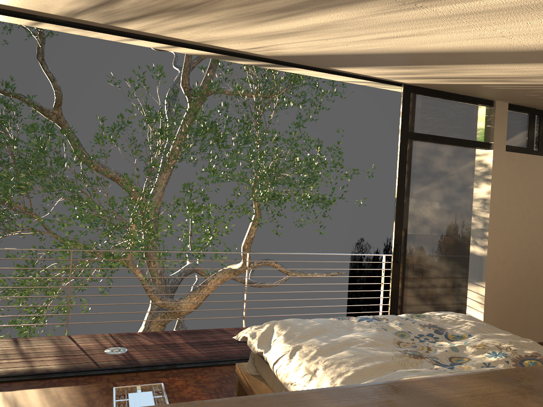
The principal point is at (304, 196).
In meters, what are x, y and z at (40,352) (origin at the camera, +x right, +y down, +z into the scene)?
(-2.11, 1.24, 3.74)

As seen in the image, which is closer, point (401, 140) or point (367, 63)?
point (367, 63)

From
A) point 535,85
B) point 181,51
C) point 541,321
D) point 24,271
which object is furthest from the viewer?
point 24,271

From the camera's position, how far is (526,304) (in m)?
4.90

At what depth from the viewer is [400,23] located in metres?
2.18

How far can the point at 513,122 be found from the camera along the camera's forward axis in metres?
4.84

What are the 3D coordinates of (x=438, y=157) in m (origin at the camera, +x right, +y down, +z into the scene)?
(1.29, -0.38, 4.49)

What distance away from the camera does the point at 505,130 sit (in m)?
4.76

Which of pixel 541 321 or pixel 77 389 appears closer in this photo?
pixel 77 389

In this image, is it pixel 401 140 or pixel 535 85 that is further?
pixel 401 140

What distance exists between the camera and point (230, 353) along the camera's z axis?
3.98m

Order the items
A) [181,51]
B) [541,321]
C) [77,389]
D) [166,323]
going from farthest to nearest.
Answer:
1. [166,323]
2. [541,321]
3. [181,51]
4. [77,389]

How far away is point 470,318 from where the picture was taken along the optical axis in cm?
320

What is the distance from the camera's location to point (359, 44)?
2781 mm

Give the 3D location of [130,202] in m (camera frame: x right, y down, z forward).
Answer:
(-2.55, 0.09, 6.89)

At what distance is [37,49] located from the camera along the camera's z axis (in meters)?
9.73

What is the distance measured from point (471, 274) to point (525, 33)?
10.0 ft

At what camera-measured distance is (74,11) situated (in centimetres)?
288

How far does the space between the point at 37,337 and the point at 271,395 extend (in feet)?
13.1

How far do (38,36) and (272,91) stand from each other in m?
5.12

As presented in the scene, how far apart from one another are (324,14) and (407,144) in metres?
2.35

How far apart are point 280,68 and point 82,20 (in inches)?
70.5

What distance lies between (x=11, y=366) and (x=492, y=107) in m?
4.75
